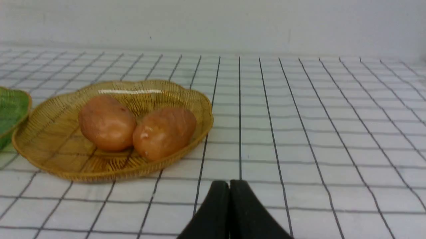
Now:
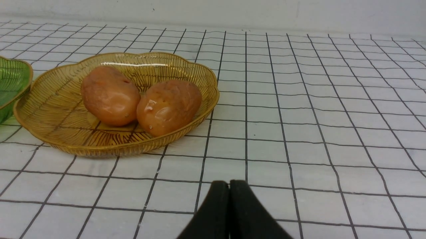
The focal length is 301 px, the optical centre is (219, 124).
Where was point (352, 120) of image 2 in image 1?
[343, 140]
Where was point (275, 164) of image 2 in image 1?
[269, 184]
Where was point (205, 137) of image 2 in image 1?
[200, 160]
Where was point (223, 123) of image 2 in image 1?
[218, 146]
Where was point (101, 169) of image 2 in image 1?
[98, 194]
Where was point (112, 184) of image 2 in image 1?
[108, 208]
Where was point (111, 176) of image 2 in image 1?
[107, 200]
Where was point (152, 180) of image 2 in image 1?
[148, 203]
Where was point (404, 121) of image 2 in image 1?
[394, 140]
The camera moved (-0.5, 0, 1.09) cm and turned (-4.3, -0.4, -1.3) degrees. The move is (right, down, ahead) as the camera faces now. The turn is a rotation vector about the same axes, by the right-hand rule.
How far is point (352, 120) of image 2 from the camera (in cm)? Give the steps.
In image 1: (343, 140)
Lens distortion: small
With the camera's turn undone = (343, 140) rotated by (4.3, 0.4, 1.3) degrees = (345, 120)
Parallax in x = 345 - 352 = -7 px, too small to triangulate
Estimated depth ≈ 42.1 cm
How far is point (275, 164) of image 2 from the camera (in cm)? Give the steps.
In image 1: (269, 184)
Lens distortion: small
With the camera's turn undone = (269, 184) rotated by (4.3, 0.4, 1.3) degrees = (269, 162)
Parallax in x = 269 - 275 = -6 px, too small to triangulate
Estimated depth ≈ 34.3 cm
